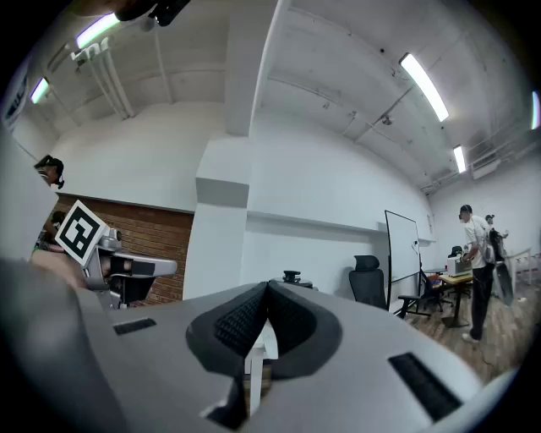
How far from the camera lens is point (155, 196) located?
893 millimetres

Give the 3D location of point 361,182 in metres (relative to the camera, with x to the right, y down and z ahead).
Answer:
(1.244, -0.501, 1.492)

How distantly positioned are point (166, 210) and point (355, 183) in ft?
7.01

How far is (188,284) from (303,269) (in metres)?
0.98

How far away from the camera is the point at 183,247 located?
0.96 meters

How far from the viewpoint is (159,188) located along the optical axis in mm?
916

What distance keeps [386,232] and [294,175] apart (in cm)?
150.2

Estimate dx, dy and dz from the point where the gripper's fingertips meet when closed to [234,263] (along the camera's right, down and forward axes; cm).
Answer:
(-24.7, 26.5, 76.0)

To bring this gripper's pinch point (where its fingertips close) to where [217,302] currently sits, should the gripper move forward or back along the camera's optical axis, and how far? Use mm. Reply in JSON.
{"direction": "back", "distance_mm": 37}

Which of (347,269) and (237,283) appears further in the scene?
(347,269)

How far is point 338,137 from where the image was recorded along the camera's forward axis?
166.9cm

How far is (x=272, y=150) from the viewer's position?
4.120 ft

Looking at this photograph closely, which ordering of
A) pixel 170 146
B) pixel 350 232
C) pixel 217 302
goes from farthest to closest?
pixel 350 232
pixel 170 146
pixel 217 302

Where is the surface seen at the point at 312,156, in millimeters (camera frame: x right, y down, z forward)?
(497, -743, 1377)

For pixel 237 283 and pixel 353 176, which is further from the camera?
pixel 353 176

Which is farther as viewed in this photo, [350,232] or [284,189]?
[350,232]

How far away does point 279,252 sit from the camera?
3.764 ft

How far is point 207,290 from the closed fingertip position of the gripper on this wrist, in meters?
0.91

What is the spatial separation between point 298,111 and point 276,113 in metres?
0.33

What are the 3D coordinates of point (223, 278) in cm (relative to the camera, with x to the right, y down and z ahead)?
(-32.7, 41.9, 82.1)

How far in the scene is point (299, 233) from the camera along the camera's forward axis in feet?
4.07

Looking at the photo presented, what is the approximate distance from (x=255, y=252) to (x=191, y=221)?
628mm

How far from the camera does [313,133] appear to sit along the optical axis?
60.18 inches

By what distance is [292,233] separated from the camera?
1.23 meters

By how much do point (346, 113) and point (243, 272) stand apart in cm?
240.0

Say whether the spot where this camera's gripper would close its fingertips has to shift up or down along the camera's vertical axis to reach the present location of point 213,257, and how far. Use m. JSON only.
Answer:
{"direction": "down", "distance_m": 0.221}

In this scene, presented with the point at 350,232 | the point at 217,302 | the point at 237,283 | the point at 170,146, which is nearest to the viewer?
the point at 217,302
